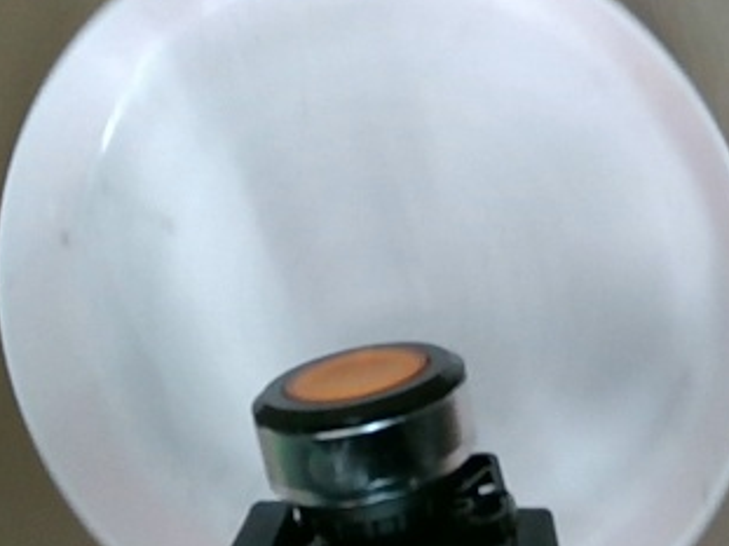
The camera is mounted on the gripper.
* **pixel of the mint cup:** no mint cup in view
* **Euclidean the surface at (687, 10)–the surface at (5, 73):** 6.8 inches
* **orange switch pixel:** (369, 439)
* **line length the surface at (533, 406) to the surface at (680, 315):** 1.7 inches
